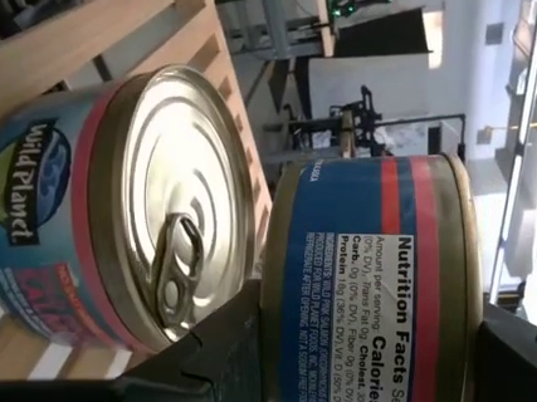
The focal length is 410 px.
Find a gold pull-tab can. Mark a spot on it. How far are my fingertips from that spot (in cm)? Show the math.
Where the fingertips would meet: at (348, 301), depth ≈ 11.0 cm
Gold pull-tab can: at (125, 207), depth ≈ 9.2 cm
Forward = object depth - fingertip depth = 9.2 - 11.0 = -1.8 cm
Right of the fingertips ≈ -5.2 cm
Down from the fingertips ≈ -2.4 cm
Distance = √(forward² + right² + down²) = √((-1.8)² + (-5.2)² + (-2.4)²) = 6.0 cm
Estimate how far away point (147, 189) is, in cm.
10.2
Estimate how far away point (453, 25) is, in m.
3.46
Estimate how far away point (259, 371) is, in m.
0.08
